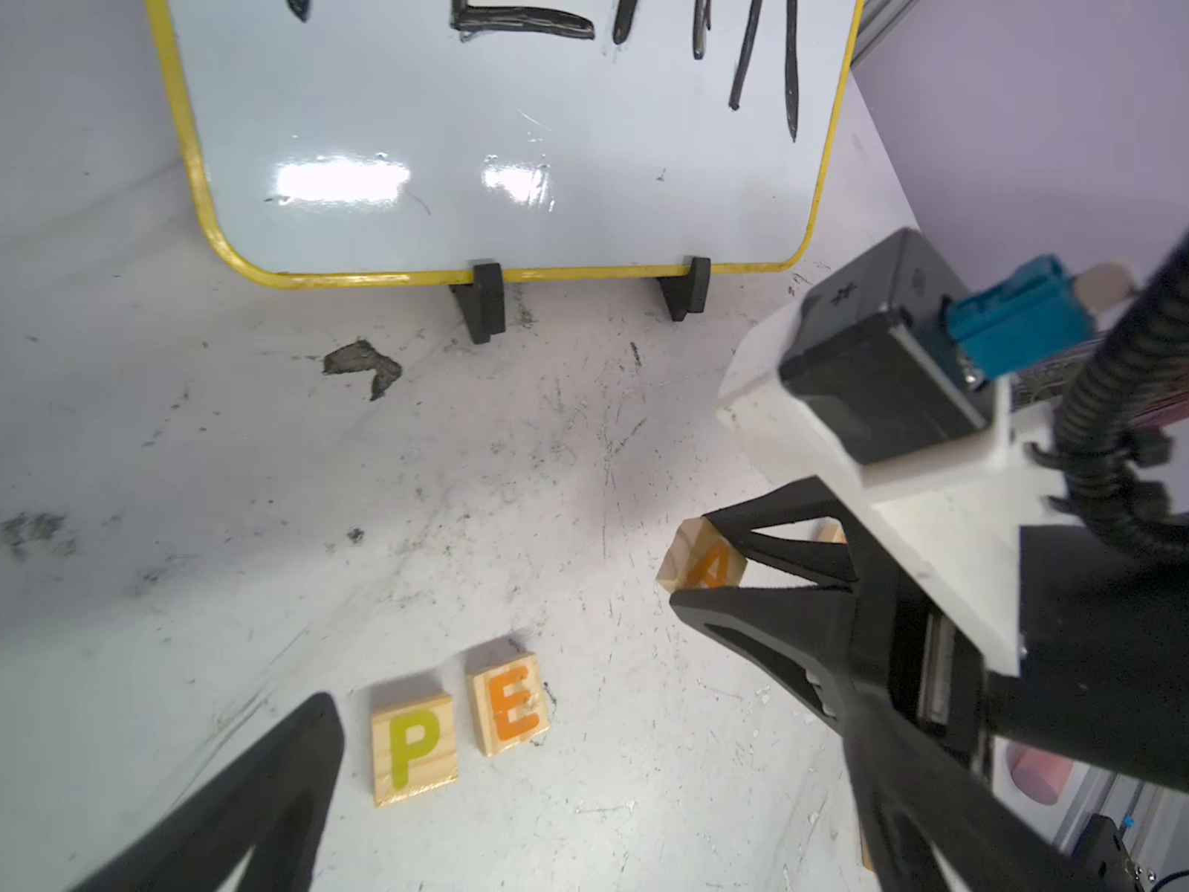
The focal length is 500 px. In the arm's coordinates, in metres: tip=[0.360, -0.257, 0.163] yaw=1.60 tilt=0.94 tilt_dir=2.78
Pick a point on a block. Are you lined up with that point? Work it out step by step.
Block: at (415, 732)
Where the gripper would land, going straight down: (447, 683)
Gap right in the image: about -0.013 m
Gap up in the image: about -0.015 m
Image right, in the arm's axes = (cos(yaw), sin(yaw)) = (cos(1.60), sin(1.60)) = (-0.029, 1.000)
Image up, in the arm's axes = (-sin(yaw), cos(yaw)) = (-1.000, -0.029)
Move = gap right * image right + gap up * image up = -0.013 * (-0.029, 1.000) + (-0.015) * (-1.000, -0.029) = (0.015, -0.013) m
Target = tip + move = (0.360, -0.257) + (0.015, -0.013) = (0.375, -0.270) m
Length of the move = sqrt(0.015^2 + (-0.013)^2) = 0.01985 m
Lined up (within 0.02 m)? 0.01985 < 0.02, so yes
